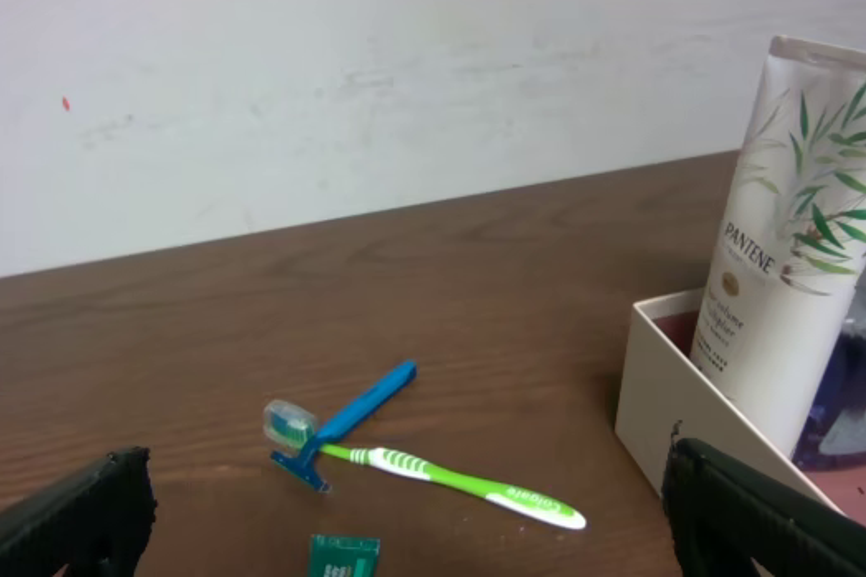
Which way is the white Pantene tube seen at (835,121) from the hand, and how far along each of the hand's axes?

Right: 14.3 cm; up: 4.3 cm; forward: 10.8 cm.

Along the approach axis only, how far from the fingertips to the green toothbrush seen at (288,420)?

~17.9 cm.

Forward gap along the tool axis between gripper tips and the blue plastic razor seen at (366,404)?

~20.1 cm.

Align with the green toothbrush seen at (288,420): left or right?

Left.

Looking at the gripper, is the blue plastic razor seen at (366,404) off to its left or its right?

Left.

